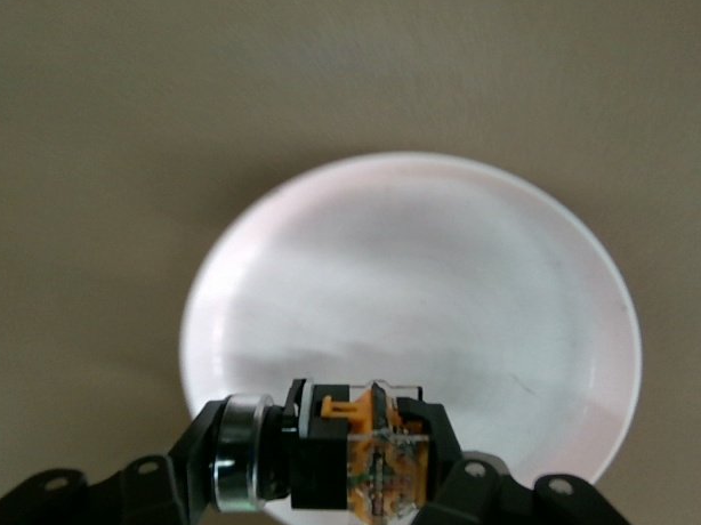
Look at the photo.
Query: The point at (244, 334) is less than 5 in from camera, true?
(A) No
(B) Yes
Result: (A) No
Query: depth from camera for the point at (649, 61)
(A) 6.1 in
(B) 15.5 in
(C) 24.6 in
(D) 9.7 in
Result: (A) 6.1 in
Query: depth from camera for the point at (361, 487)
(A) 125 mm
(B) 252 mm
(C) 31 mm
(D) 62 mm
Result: (A) 125 mm
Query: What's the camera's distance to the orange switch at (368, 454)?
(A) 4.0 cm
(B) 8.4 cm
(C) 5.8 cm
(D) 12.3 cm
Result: (D) 12.3 cm
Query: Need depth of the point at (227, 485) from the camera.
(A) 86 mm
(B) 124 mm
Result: (B) 124 mm
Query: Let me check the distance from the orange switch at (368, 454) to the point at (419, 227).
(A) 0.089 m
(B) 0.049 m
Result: (A) 0.089 m
